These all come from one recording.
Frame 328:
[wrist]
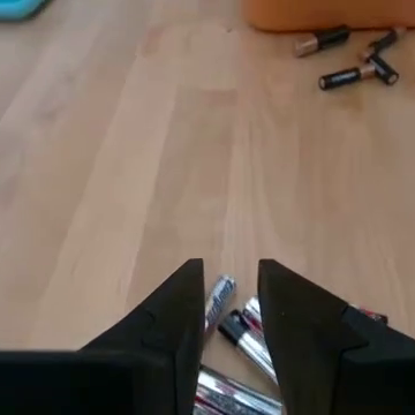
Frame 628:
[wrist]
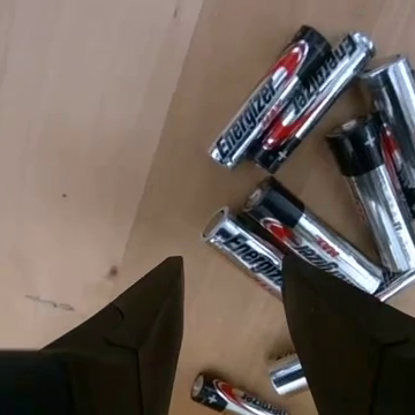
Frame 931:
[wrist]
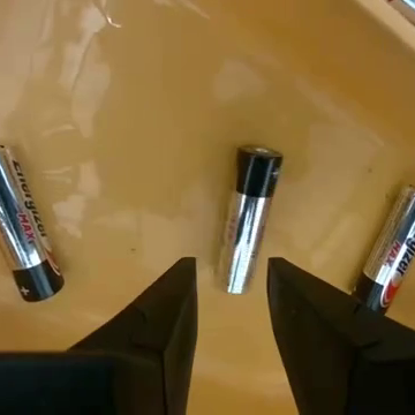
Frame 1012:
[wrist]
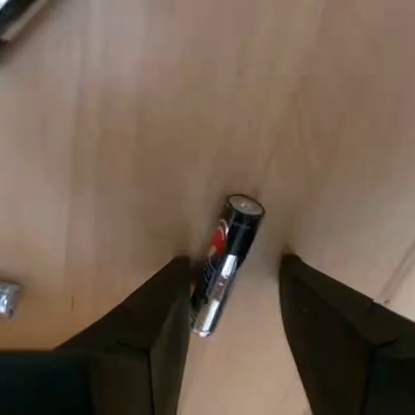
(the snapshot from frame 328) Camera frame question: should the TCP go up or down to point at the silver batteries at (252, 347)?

down

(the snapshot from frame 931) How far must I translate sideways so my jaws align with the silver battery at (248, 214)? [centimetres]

0.5 centimeters to the right

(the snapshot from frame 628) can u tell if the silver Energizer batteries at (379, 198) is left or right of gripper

right

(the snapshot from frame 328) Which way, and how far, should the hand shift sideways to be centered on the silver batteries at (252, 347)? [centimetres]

1.2 centimeters to the right

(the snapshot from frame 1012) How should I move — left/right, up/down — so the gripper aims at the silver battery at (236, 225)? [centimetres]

0.2 centimeters to the left / 2.2 centimeters up

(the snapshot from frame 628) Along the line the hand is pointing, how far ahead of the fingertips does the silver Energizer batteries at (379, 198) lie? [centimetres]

0.6 centimeters

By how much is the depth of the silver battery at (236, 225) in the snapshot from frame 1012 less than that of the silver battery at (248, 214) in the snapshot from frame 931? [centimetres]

3.9 centimeters

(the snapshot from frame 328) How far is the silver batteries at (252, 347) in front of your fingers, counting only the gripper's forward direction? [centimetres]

4.0 centimeters

